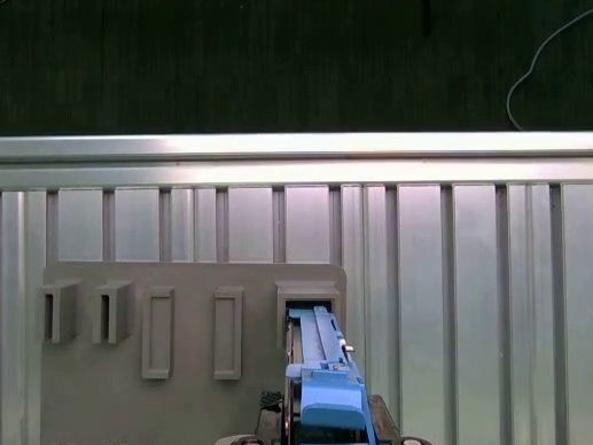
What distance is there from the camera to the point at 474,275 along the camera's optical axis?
324 mm

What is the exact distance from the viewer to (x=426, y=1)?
113.7 cm

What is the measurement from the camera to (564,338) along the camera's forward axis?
32.5cm

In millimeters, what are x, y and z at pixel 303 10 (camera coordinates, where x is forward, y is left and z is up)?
(1152, -17, 543)

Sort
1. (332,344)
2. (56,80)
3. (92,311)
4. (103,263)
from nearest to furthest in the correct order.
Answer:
1. (332,344)
2. (92,311)
3. (103,263)
4. (56,80)

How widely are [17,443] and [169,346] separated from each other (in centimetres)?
13.1

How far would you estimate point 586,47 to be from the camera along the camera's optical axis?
3.848 ft

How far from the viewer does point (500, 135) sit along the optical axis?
0.323 meters

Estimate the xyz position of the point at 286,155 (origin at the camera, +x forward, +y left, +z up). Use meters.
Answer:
(0.319, 0.007, 0.047)

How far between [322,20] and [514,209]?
3.205 ft

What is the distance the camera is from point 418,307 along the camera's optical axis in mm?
322

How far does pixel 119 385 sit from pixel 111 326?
0.163 ft

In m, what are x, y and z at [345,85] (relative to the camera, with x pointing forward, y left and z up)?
(1.154, -0.125, 0.350)

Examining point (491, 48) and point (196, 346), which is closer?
point (196, 346)

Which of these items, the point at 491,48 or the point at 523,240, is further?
the point at 491,48

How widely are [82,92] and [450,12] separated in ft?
3.177

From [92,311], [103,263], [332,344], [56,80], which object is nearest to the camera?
[332,344]

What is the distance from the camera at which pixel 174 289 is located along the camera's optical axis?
0.307 metres

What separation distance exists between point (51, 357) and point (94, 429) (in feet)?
0.188

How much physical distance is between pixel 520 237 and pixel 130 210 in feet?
0.910

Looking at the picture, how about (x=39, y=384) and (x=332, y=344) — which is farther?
(x=39, y=384)

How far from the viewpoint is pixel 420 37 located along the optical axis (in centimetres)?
115.8

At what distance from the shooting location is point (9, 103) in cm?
113.8
